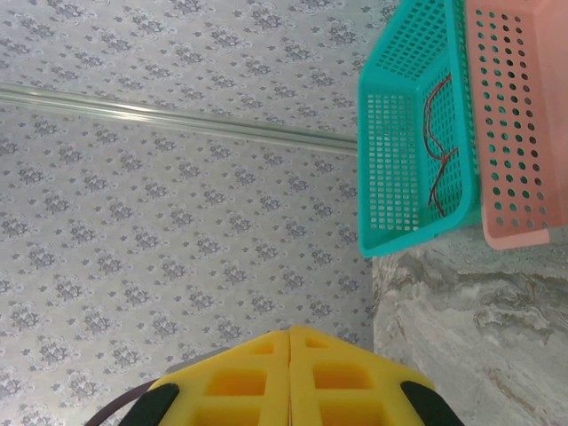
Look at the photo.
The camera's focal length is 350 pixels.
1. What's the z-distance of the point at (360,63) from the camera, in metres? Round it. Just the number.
0.64
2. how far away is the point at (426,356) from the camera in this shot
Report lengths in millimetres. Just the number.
522
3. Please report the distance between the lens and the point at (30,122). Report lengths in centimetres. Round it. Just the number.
77
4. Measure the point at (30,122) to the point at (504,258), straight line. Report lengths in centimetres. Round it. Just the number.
94
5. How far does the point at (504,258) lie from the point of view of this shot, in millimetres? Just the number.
397
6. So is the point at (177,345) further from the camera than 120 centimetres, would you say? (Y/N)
N
